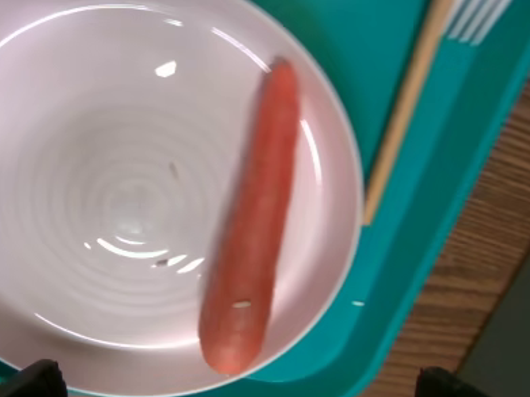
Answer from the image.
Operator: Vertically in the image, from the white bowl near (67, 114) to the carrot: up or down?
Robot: Down
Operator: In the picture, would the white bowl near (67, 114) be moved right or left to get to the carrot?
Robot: Right
